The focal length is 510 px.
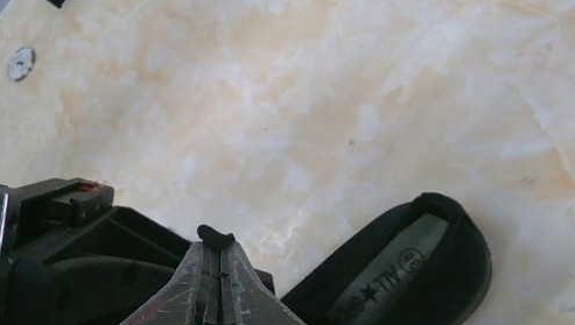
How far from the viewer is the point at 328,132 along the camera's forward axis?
0.337m

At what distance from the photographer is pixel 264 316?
0.089 meters

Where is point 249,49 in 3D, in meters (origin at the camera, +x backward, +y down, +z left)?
(-0.387, -0.086, 0.030)

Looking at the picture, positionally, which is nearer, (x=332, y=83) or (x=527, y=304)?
(x=527, y=304)

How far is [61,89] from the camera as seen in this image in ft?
1.537

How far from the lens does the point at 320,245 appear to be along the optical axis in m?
0.314

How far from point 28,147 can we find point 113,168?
0.395ft

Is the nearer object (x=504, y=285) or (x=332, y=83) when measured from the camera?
(x=504, y=285)

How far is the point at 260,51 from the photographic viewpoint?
15.05 inches

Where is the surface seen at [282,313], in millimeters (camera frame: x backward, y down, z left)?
(-91, 28, 1)

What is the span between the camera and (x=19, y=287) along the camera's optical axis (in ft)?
0.433

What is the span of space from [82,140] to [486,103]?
1.063ft

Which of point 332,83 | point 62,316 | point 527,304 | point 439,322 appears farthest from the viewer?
point 332,83

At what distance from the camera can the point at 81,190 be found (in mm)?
205

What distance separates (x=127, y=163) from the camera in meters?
0.402

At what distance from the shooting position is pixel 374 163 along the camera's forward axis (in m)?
0.317

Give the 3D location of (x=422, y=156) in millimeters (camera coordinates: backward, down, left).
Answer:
(-306, -3, -78)

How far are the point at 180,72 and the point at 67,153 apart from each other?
131 mm

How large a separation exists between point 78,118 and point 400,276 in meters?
0.335

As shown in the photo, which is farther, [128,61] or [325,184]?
[128,61]

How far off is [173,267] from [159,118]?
0.722ft

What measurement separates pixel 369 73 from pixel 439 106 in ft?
0.169

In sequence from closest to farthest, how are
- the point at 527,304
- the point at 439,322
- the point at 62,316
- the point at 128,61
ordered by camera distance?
the point at 62,316 → the point at 439,322 → the point at 527,304 → the point at 128,61
